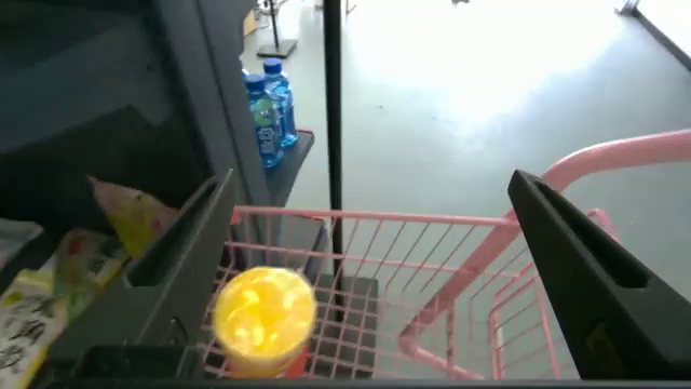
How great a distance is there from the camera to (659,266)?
1.307m

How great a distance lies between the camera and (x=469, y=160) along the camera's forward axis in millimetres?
1742

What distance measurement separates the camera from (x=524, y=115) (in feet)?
6.678

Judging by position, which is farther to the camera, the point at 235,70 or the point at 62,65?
the point at 235,70

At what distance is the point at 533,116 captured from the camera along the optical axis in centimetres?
203.8

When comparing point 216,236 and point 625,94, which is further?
point 625,94

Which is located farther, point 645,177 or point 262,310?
point 645,177

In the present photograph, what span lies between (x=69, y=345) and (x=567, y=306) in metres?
0.109

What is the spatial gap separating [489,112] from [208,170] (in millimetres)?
1936

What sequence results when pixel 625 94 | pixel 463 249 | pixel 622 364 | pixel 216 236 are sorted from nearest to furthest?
pixel 622 364 → pixel 216 236 → pixel 463 249 → pixel 625 94

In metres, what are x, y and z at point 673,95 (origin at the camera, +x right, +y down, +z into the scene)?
(2.092, -0.632, 2.243)

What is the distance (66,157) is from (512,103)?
2207 mm

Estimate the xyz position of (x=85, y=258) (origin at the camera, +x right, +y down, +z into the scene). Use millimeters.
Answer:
(-431, 107, 580)

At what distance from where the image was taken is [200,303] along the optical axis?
0.305 feet

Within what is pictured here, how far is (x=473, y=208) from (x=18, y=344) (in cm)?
144.9

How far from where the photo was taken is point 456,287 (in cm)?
53.1

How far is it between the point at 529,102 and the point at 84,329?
96.60 inches

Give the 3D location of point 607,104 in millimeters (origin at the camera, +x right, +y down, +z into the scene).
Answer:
(1616, -557, 2163)

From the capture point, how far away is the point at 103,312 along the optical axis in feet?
0.230

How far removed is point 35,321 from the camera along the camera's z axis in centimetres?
50.0

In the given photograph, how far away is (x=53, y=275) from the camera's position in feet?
1.838

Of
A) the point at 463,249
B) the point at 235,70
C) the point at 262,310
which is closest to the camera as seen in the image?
the point at 262,310

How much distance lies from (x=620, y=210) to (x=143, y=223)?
178.1 centimetres
